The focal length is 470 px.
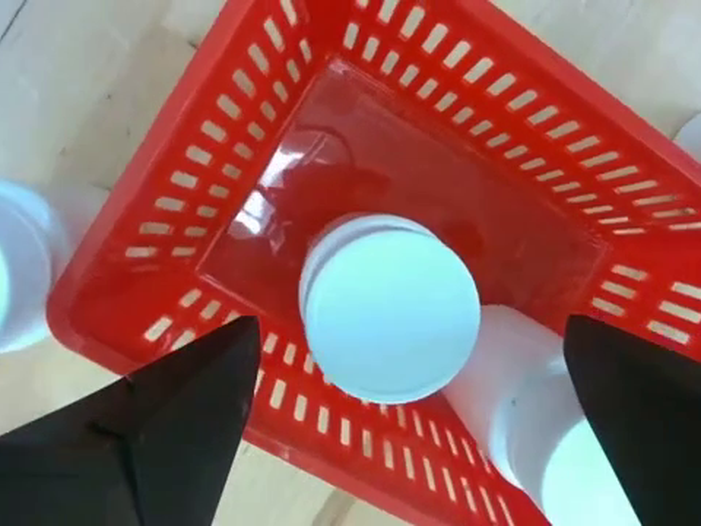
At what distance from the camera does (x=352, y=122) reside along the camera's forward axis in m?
0.159

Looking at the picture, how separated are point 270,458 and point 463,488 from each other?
0.239 ft

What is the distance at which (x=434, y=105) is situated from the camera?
0.152 m

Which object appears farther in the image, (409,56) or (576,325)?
(409,56)

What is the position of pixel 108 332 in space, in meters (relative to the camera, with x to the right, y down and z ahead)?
(-0.055, 0.016, 0.112)

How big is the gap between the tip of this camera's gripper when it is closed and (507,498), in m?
0.068

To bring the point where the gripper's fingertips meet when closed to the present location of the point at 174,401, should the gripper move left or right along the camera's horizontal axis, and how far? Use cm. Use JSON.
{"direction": "left", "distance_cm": 4.3}

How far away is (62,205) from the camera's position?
4.71 inches

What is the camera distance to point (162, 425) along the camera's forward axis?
6.7cm

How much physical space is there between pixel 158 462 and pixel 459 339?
0.060 meters

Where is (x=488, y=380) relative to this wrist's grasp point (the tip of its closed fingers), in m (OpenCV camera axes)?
(0.021, 0.014, 0.021)

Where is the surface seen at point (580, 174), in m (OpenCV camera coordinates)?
(0.071, -0.027, 0.141)

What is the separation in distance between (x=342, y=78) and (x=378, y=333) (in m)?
0.095

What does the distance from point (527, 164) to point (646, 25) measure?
7.3cm

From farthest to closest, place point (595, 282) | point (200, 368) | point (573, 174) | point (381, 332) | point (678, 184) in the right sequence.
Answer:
point (595, 282)
point (573, 174)
point (678, 184)
point (381, 332)
point (200, 368)

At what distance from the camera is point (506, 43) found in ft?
0.360

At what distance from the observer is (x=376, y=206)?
164mm

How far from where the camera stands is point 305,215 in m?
0.163

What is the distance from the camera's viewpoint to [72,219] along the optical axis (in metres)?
0.119

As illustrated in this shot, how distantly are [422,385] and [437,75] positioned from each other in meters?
0.088

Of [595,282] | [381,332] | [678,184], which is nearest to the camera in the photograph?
[381,332]

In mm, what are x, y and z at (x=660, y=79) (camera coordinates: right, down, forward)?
(115, -68, 167)

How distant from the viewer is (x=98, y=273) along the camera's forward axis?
0.108 meters

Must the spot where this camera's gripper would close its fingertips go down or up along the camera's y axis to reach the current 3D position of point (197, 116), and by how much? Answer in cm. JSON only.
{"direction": "up", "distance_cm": 5.1}

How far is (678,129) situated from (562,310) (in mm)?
81

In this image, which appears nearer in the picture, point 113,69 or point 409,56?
point 409,56
